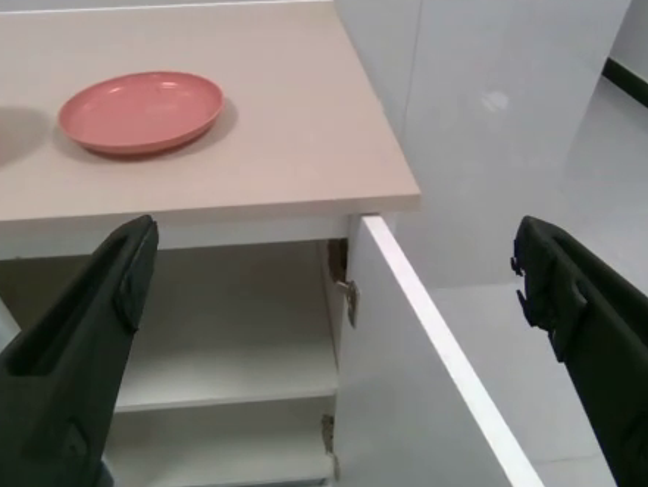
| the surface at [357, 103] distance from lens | 51.8 cm |
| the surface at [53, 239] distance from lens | 38.5 cm |
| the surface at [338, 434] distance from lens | 70.2 cm |
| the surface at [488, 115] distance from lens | 105.6 cm |
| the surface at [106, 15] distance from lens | 77.3 cm |
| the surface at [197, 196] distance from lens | 39.6 cm |
